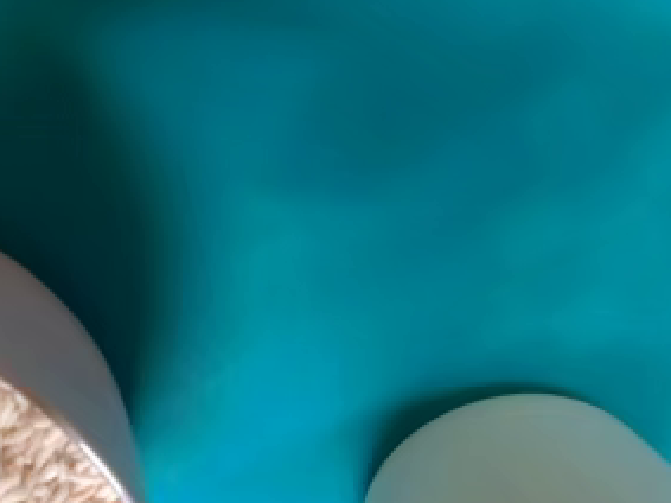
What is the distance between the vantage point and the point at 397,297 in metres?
0.141

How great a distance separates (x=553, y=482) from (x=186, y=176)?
0.247ft

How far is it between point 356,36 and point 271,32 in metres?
0.013

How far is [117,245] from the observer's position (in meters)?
0.129

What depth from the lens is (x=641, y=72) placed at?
13.1 centimetres

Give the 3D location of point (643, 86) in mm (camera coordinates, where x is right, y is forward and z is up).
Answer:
(47, 132, 26)

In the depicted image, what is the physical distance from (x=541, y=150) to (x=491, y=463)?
5.2cm

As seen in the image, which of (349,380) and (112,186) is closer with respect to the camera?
(112,186)

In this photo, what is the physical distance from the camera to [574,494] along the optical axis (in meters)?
0.124

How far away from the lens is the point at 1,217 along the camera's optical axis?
12.3 centimetres

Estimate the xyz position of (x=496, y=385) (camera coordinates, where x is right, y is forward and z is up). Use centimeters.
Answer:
(2.9, 15.3, -2.5)

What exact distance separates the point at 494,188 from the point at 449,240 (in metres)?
0.011

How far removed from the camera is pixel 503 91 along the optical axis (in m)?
0.129

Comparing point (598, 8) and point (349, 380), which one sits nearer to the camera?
point (598, 8)

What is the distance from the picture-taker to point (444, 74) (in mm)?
126

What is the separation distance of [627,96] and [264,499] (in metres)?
0.099

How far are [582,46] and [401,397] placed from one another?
68 millimetres

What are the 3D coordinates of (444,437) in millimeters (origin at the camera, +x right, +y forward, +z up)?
(19, 147, -34)

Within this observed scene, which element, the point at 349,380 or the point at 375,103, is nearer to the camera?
the point at 375,103

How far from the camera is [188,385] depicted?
0.468 feet

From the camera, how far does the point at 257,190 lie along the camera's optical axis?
5.08 inches
